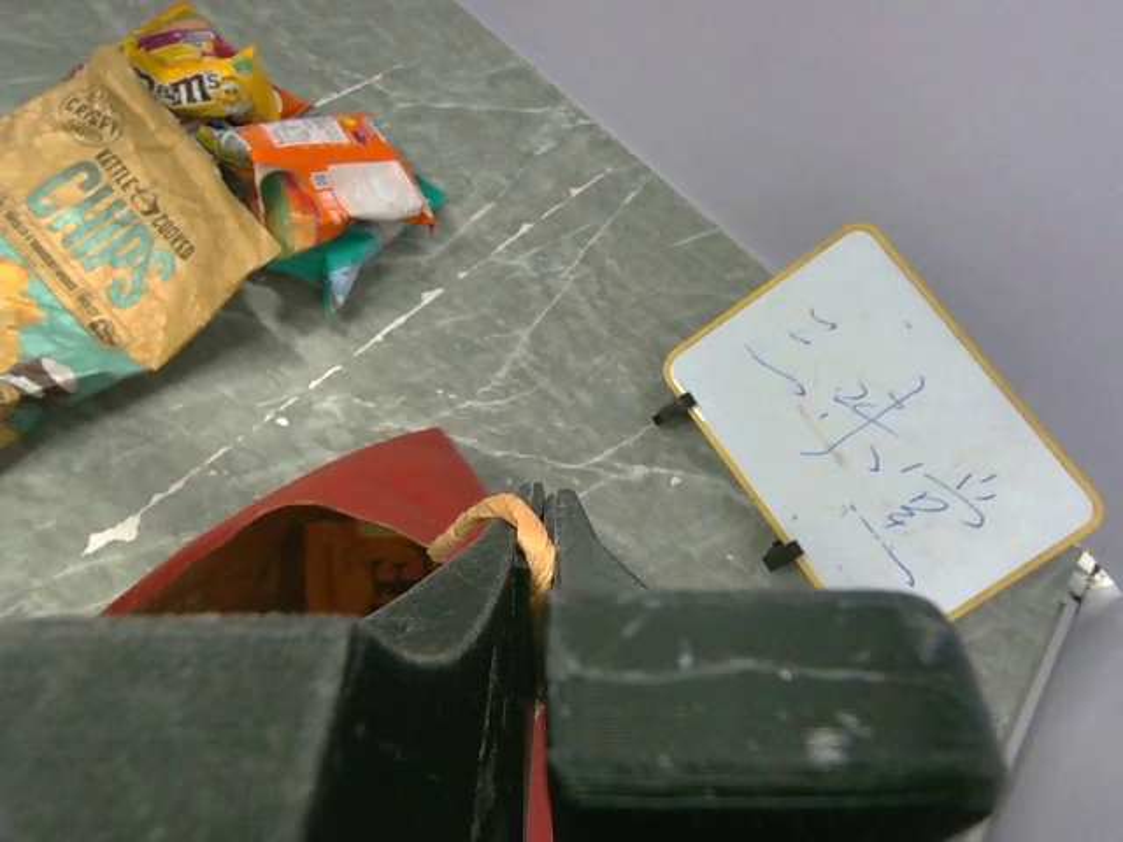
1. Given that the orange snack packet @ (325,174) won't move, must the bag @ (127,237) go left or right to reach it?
right
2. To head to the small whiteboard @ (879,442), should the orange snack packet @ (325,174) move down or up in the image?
down
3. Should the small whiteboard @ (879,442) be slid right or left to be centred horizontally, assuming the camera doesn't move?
left
